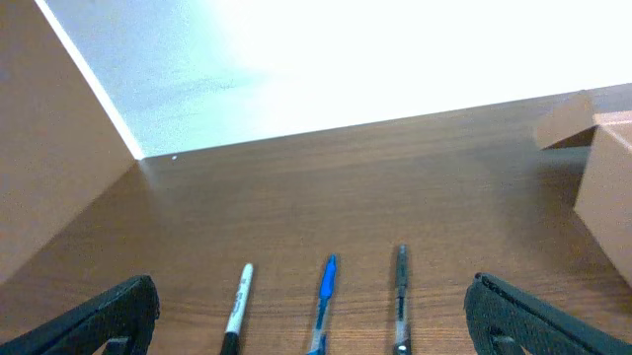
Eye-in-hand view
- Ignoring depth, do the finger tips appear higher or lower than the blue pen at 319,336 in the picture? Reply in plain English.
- The finger tips are higher in the picture.
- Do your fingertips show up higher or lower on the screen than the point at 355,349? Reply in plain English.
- In the image, the fingertips appear higher than the point at 355,349.
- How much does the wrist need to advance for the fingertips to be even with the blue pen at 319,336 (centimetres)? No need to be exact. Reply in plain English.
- Along the gripper's pointing direction, the blue pen at 319,336 lies ahead of the fingertips by 12 centimetres.
